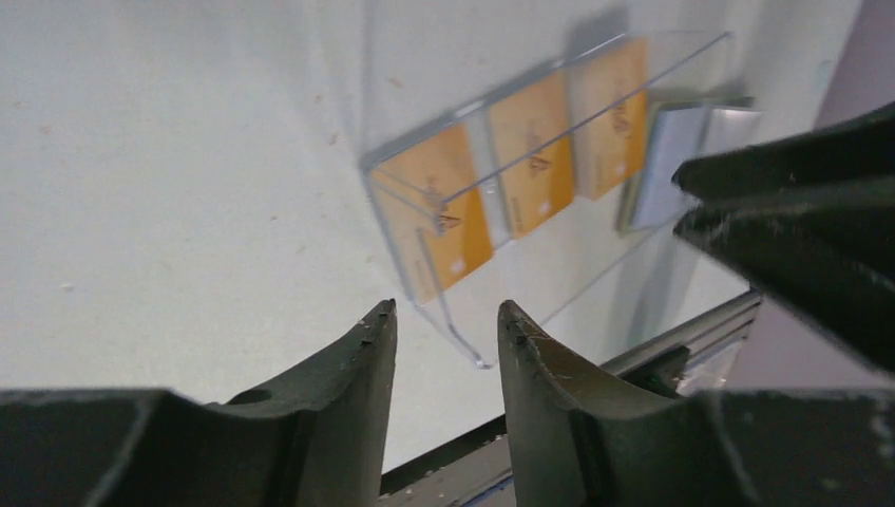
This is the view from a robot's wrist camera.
Query: Would you say the card at (530, 116) is less than 380 mm from the gripper's fingertips? Return a boolean.
Result: True
